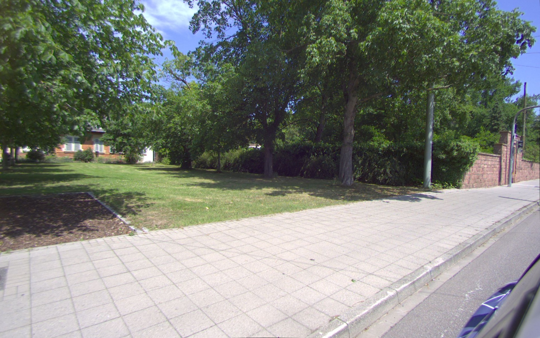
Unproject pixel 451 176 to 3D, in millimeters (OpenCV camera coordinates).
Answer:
(9643, 555, 14555)

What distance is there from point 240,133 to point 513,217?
39.7 ft

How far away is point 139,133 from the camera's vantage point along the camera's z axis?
32.1m

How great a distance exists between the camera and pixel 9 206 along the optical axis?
6.71m

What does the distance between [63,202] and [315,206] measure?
6872 mm

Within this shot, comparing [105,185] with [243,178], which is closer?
[105,185]

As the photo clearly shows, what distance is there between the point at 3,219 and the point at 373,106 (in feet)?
95.9

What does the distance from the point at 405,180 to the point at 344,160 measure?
4.37 metres

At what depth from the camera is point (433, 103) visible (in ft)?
52.5

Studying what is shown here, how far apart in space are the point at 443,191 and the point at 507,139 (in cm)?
1357

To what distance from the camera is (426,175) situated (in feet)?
46.9

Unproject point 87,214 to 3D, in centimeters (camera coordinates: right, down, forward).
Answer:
(-408, 106, 635)

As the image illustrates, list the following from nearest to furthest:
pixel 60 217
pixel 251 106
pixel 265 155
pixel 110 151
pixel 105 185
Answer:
pixel 60 217, pixel 105 185, pixel 251 106, pixel 265 155, pixel 110 151

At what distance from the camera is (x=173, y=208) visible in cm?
679

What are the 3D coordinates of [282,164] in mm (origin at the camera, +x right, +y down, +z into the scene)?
(1276, -140, 21888)

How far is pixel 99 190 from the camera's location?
936 centimetres

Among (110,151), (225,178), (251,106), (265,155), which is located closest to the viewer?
(251,106)

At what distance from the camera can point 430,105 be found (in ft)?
46.7

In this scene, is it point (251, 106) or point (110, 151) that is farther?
point (110, 151)

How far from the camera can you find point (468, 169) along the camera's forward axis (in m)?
14.1

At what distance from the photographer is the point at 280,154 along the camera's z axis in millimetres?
22427

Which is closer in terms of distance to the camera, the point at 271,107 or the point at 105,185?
the point at 105,185

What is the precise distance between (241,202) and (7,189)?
27.3 feet
